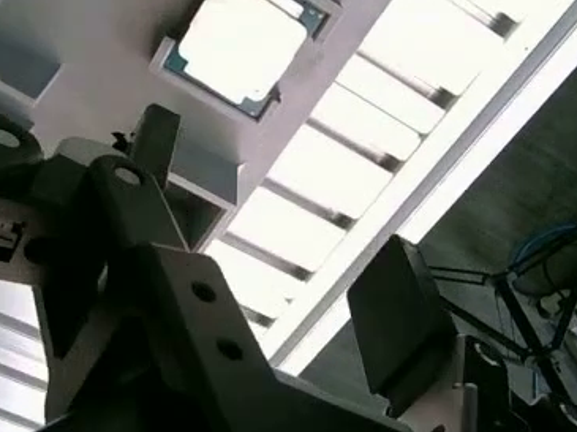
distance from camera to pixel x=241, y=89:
27.2 cm
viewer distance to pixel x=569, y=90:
120.5 cm
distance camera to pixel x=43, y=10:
26.3 cm
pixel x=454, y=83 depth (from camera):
29.9 cm
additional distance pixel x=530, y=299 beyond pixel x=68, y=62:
110.9 cm
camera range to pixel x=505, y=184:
130.4 cm
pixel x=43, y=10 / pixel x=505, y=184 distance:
117.2 cm
